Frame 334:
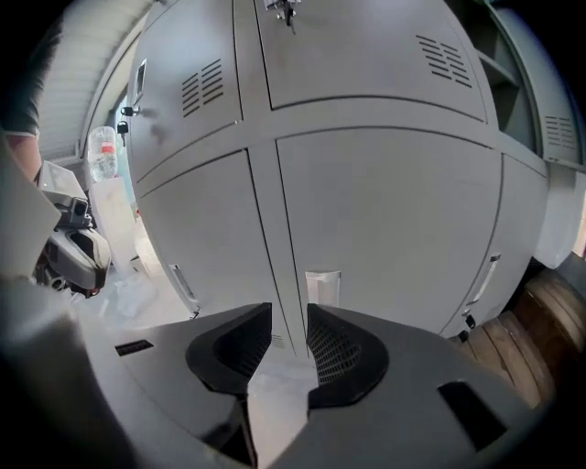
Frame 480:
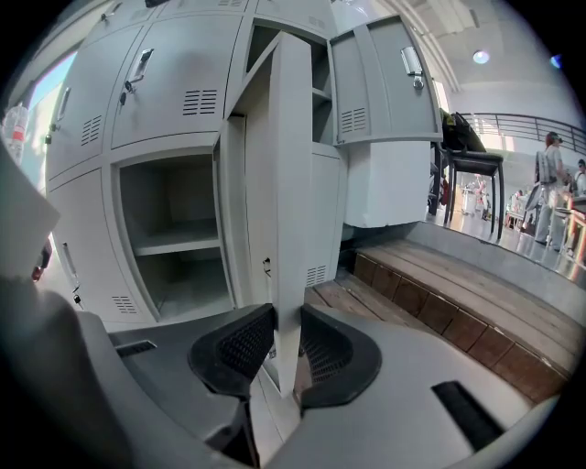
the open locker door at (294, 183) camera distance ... 77 mm
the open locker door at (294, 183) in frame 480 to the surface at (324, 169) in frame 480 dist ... 302 mm
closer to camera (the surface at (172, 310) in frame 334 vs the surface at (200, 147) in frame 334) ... the surface at (200, 147) in frame 334
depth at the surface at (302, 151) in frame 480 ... 73 mm
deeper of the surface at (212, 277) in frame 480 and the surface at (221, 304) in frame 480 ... the surface at (212, 277) in frame 480
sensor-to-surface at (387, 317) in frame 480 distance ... 285 mm
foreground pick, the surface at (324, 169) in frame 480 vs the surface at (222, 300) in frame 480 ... the surface at (324, 169) in frame 480
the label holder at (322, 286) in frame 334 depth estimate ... 169 mm
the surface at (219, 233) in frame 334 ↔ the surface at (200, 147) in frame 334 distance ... 110 mm
